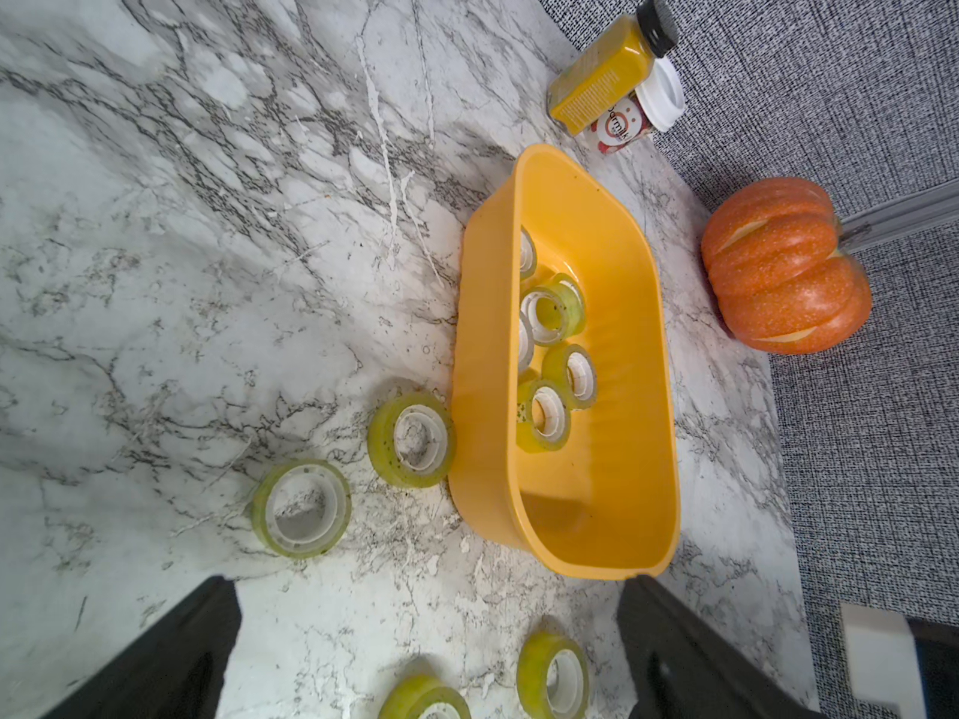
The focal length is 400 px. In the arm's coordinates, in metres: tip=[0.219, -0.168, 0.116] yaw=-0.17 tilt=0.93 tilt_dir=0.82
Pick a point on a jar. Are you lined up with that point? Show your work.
Jar: pixel (650, 108)
Spot straight below the gripper: (291, 547)
Error right in the image ≈ 0.288 m
Error up in the image ≈ 0.337 m
Image right, in the arm's axes = (cos(yaw), sin(yaw)) = (cos(-0.17), sin(-0.17)) = (0.986, -0.169)
Image up, in the arm's axes = (-sin(yaw), cos(yaw)) = (0.169, 0.986)
Move = error right × image right + error up × image up = 0.288 × (0.986, -0.169) + 0.337 × (0.169, 0.986) = (0.341, 0.284) m
Target = tip + move = (0.219, -0.168) + (0.341, 0.284) = (0.560, 0.116) m
Distance to move = √(0.341² + 0.284²) = 0.444 m
Lined up (within 0.02 m)? 0.444 ≥ 0.02, so no
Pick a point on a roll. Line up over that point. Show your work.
Roll: pixel (410, 428)
Spot straight below the gripper: (291, 547)
Error right in the image ≈ 0.064 m
Error up in the image ≈ 0.051 m
Image right, in the arm's axes = (cos(yaw), sin(yaw)) = (cos(-0.17), sin(-0.17)) = (0.986, -0.169)
Image up, in the arm's axes = (-sin(yaw), cos(yaw)) = (0.169, 0.986)
Move = error right × image right + error up × image up = 0.064 × (0.986, -0.169) + 0.051 × (0.169, 0.986) = (0.072, 0.039) m
Target = tip + move = (0.219, -0.168) + (0.072, 0.039) = (0.291, -0.129) m
Distance to move = √(0.072² + 0.039²) = 0.082 m
Lined up before the move (within 0.02 m)? 0.082 ≥ 0.02, so no
